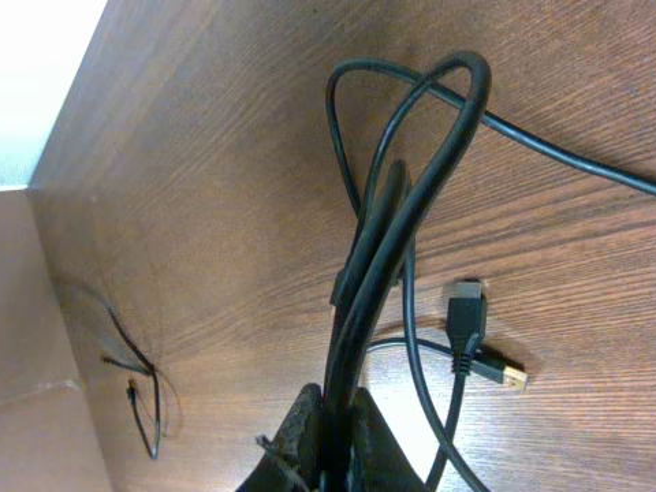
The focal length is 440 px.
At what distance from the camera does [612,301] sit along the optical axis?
205 millimetres

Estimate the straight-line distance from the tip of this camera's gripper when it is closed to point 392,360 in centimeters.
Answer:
22.4

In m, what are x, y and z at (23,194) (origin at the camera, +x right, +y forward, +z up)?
(-0.638, 0.942, 0.108)

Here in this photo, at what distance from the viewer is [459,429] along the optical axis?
28.0 centimetres

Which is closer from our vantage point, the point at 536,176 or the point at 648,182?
the point at 648,182

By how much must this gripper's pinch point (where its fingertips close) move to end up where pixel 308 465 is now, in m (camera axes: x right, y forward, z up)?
(-0.005, -0.032, 0.004)

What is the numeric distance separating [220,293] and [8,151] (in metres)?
0.608

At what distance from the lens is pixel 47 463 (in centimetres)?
85.6

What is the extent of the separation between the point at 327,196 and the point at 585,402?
0.205 m

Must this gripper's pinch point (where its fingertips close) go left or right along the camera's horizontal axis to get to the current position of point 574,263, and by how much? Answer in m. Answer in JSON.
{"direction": "right", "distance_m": 0.119}

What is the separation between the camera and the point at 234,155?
39.8 centimetres

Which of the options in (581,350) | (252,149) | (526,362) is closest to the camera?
(581,350)

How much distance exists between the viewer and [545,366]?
23.4cm

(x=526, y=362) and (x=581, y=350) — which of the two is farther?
(x=526, y=362)

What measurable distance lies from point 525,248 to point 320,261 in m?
0.158

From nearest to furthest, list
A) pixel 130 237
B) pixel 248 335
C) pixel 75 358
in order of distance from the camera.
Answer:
pixel 248 335 < pixel 130 237 < pixel 75 358

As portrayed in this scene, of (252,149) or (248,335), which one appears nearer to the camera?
(252,149)

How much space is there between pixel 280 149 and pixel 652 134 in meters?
0.246

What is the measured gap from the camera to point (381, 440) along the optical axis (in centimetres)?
6.8

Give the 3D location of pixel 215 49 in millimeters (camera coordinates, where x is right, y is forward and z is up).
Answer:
(-99, 392, 173)

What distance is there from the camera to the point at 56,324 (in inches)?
36.34

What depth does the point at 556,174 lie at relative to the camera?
0.213 meters

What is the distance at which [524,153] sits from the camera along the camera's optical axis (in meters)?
0.222

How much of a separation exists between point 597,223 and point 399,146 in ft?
0.392

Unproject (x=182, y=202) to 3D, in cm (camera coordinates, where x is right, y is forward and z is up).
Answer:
(-15.6, 48.1, 4.6)

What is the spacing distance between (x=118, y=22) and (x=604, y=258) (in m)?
0.552

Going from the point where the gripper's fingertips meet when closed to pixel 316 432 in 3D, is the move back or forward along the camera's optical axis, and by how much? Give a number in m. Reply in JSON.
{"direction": "back", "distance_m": 0.022}
